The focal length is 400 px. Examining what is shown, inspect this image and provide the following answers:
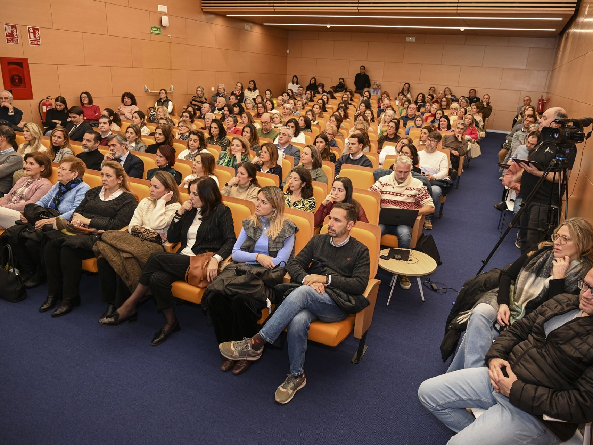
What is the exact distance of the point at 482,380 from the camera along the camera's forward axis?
2.00 metres

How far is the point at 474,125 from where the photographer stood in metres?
8.11

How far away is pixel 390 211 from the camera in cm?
376

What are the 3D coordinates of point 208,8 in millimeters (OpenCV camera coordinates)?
(-2319, -5654, 10774)

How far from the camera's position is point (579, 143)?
150 inches

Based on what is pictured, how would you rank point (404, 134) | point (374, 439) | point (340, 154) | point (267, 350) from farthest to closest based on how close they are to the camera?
1. point (404, 134)
2. point (340, 154)
3. point (267, 350)
4. point (374, 439)

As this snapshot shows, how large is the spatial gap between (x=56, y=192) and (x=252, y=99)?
842 cm

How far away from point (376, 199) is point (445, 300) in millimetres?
1107

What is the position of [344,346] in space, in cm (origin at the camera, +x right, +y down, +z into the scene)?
(37, 94, 303)

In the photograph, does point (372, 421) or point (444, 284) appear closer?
point (372, 421)

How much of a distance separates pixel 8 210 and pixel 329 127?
4.14 metres

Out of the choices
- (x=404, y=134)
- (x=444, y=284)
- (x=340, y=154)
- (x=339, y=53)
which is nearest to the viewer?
(x=444, y=284)

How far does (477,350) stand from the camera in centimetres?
222

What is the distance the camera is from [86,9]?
8.08m

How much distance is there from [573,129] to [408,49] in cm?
1255

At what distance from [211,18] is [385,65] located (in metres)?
6.48

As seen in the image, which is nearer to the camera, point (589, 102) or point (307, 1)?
point (589, 102)

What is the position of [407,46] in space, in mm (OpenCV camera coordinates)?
(3912, -6192, 14044)

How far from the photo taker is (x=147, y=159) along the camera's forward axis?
4.92m

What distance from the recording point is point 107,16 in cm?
851

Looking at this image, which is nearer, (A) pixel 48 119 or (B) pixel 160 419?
(B) pixel 160 419

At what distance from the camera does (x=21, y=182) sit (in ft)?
13.4

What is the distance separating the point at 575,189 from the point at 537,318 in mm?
2602
